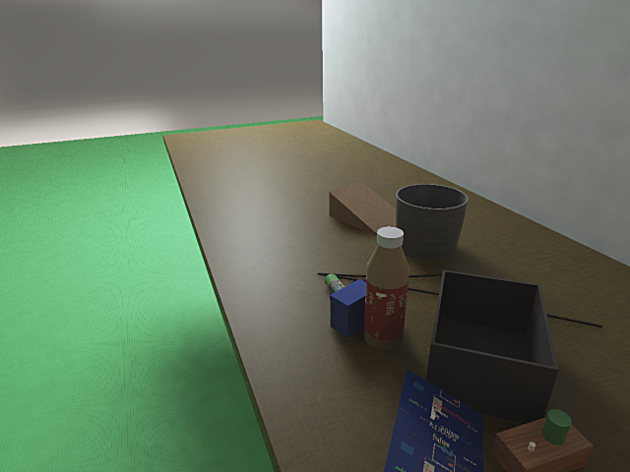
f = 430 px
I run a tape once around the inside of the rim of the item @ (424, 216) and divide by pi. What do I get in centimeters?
11.5cm.
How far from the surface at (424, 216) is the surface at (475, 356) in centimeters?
31.6cm.
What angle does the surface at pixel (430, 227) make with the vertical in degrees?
4 degrees.
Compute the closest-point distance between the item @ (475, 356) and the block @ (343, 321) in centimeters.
7.9cm.
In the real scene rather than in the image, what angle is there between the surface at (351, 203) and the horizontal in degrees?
21 degrees.
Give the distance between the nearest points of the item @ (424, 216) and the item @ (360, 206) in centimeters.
2.8cm.
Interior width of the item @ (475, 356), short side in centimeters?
11.0cm.
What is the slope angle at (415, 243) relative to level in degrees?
84 degrees.
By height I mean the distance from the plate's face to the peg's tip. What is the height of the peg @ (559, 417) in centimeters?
2.4cm.
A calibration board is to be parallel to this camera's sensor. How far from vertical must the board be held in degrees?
26 degrees.
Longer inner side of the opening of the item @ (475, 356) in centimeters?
14.6cm.
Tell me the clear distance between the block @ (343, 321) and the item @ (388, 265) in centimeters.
0.4cm.
